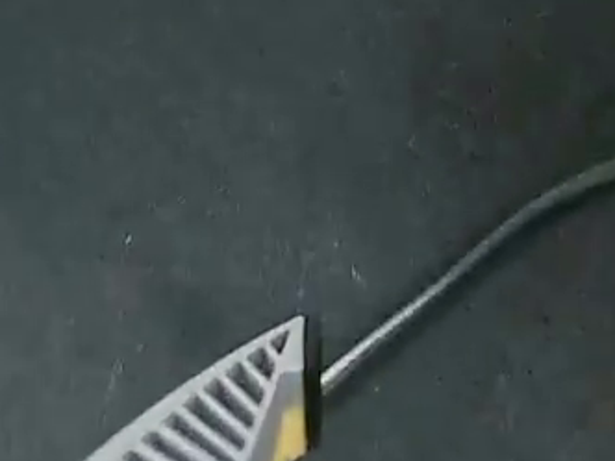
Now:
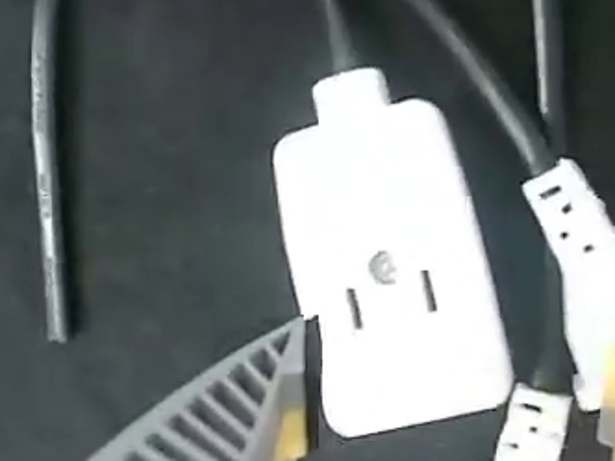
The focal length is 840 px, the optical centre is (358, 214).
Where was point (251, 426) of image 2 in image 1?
on the gripper
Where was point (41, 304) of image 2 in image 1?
out of view
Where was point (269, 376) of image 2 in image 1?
on the gripper
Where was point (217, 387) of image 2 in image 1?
on the gripper
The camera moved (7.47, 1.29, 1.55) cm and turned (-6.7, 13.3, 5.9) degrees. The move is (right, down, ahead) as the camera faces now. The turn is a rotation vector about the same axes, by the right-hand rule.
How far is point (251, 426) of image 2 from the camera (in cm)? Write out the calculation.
Same point in image 1: it moves with the camera, so can't triangulate
Depth ≈ 10.3 cm
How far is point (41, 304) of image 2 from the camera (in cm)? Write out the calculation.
Same point in image 1: out of view, so can't triangulate
Depth ≈ 16.2 cm
